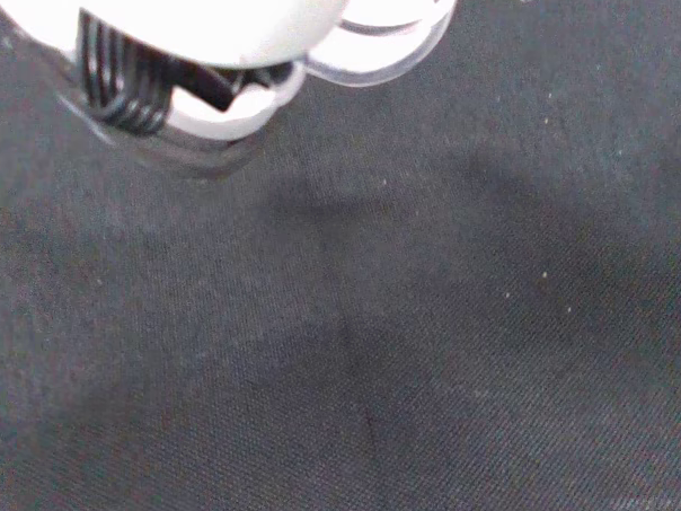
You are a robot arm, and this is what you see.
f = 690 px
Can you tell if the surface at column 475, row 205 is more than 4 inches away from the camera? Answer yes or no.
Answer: Yes
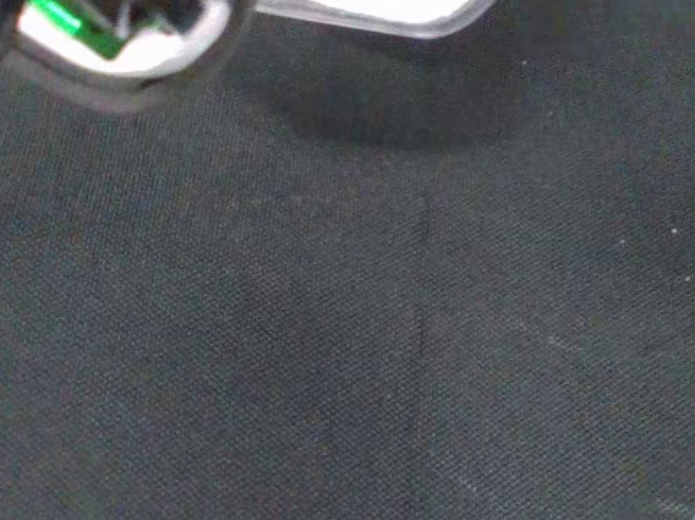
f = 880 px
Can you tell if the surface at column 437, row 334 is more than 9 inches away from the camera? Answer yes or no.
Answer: No
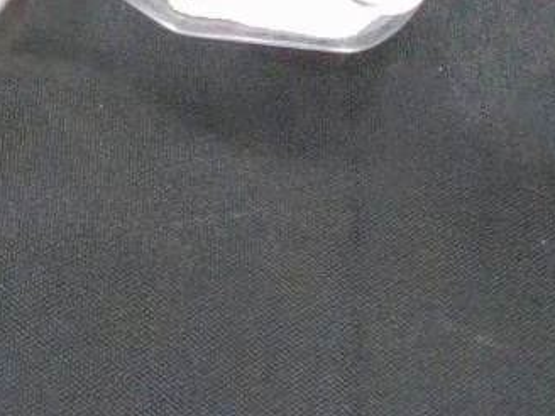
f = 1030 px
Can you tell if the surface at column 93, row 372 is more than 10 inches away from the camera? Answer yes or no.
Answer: No
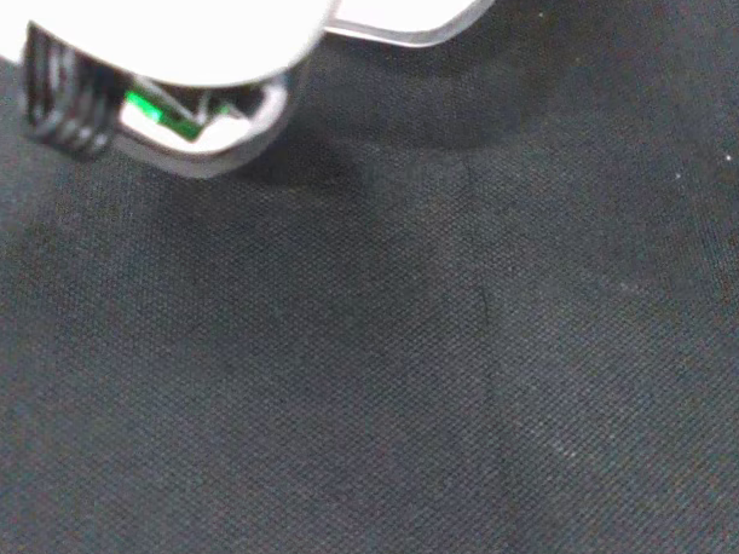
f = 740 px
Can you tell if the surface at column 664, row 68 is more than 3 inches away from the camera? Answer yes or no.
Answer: Yes
